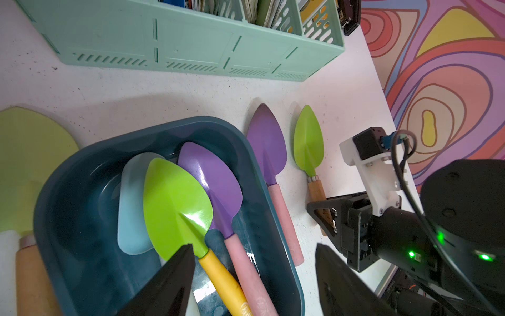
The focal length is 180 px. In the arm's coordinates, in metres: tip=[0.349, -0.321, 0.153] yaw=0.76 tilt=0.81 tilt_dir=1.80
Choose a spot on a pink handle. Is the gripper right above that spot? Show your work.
Pink handle: pixel (253, 287)
Spot straight below the gripper: (201, 222)
Error right in the image ≈ 0.062 m
Error up in the image ≈ -0.071 m
Image right, in the arm's axes = (cos(yaw), sin(yaw)) = (cos(0.76), sin(0.76)) = (0.725, 0.689)
Image up, in the arm's axes = (-sin(yaw), cos(yaw)) = (-0.689, 0.725)
Move = error right × image right + error up × image up = 0.062 × (0.725, 0.689) + (-0.071) × (-0.689, 0.725) = (0.094, -0.009) m
New position = tip + move = (0.349, -0.321) + (0.094, -0.009) = (0.443, -0.330) m
Distance to move = √(0.094² + (-0.009)²) = 0.094 m
Lined up (within 0.02 m)? 0.094 ≥ 0.02, so no
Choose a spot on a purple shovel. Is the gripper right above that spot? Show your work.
Purple shovel: pixel (198, 161)
Spot straight below the gripper: (201, 222)
Error right in the image ≈ -0.009 m
Error up in the image ≈ 0.066 m
Image right, in the arm's axes = (cos(yaw), sin(yaw)) = (cos(0.76), sin(0.76)) = (0.725, 0.689)
Image up, in the arm's axes = (-sin(yaw), cos(yaw)) = (-0.689, 0.725)
Move = error right × image right + error up × image up = -0.009 × (0.725, 0.689) + 0.066 × (-0.689, 0.725) = (-0.052, 0.042) m
New position = tip + move = (0.349, -0.321) + (-0.052, 0.042) = (0.297, -0.279) m
Distance to move = √((-0.052)² + 0.042²) = 0.067 m
Lined up (within 0.02 m)? 0.067 ≥ 0.02, so no
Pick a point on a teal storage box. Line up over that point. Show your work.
Teal storage box: pixel (132, 34)
Spot straight below the gripper: (201, 222)
Error right in the image ≈ -0.081 m
Error up in the image ≈ 0.163 m
Image right, in the arm's axes = (cos(yaw), sin(yaw)) = (cos(0.76), sin(0.76)) = (0.725, 0.689)
Image up, in the arm's axes = (-sin(yaw), cos(yaw)) = (-0.689, 0.725)
Move = error right × image right + error up × image up = -0.081 × (0.725, 0.689) + 0.163 × (-0.689, 0.725) = (-0.171, 0.062) m
New position = tip + move = (0.349, -0.321) + (-0.171, 0.062) = (0.178, -0.259) m
Distance to move = √((-0.171)² + 0.062²) = 0.182 m
Already lined up (within 0.02 m)? 0.182 ≥ 0.02, so no
